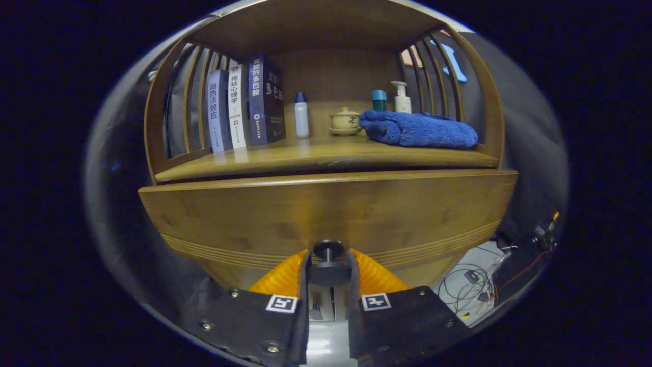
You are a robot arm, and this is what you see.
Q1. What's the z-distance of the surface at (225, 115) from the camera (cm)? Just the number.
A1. 30.1

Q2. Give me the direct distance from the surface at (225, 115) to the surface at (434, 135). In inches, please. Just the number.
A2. 16.7

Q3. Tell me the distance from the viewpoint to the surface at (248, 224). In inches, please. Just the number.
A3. 5.5

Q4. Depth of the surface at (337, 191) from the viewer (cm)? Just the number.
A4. 12.7

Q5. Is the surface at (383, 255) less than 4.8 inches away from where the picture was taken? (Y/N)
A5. N

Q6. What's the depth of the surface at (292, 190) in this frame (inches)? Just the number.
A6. 5.0

